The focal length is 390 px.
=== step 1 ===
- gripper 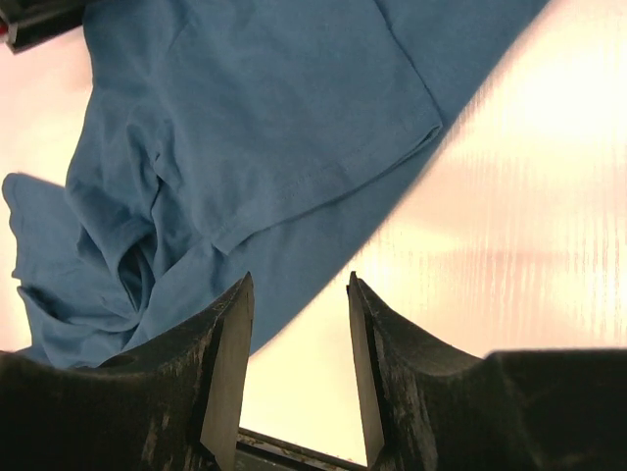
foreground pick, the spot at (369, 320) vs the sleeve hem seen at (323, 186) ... spot at (369, 320)
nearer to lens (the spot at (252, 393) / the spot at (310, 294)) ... spot at (310, 294)
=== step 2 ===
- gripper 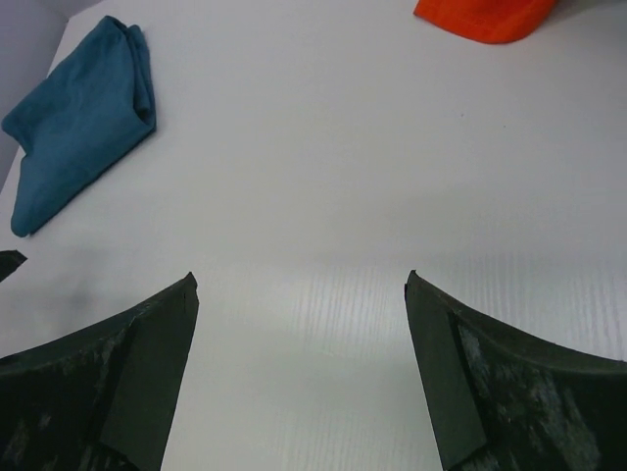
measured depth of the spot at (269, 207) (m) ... 0.35
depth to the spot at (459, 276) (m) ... 0.25
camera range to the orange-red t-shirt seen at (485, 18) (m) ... 0.29
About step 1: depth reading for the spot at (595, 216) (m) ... 0.19
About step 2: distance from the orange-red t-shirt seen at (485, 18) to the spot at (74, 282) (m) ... 0.51
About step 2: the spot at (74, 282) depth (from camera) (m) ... 0.46
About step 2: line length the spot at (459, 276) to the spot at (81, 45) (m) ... 0.59
